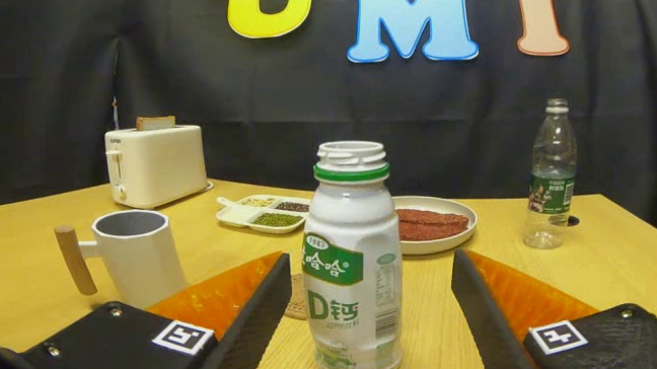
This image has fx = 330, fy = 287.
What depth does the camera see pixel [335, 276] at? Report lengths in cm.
16.1 cm, roughly.
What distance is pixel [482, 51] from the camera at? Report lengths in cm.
Approximately 69.4 cm.
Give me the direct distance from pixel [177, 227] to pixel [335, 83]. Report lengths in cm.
The distance is about 54.6 cm.
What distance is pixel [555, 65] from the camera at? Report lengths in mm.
It's about 653 mm away.
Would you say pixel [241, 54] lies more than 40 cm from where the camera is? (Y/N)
Y
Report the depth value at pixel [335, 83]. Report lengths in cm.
Approximately 79.9 cm.
